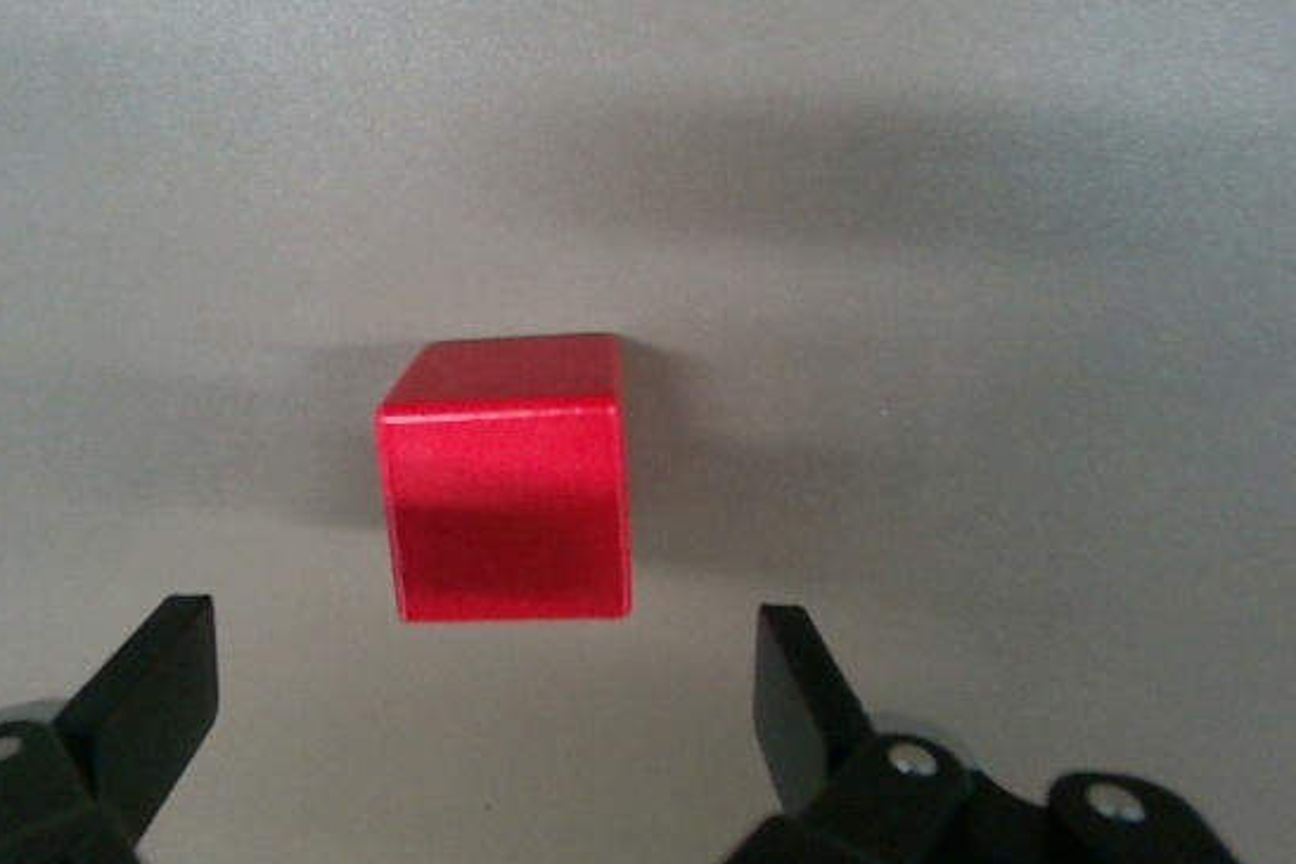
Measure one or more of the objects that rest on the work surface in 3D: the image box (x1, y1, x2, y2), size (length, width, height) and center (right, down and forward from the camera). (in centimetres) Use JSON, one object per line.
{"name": "red cube", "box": [377, 334, 630, 620], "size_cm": [5.2, 5.0, 4.8], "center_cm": [-3.0, 0.7, 21.4]}

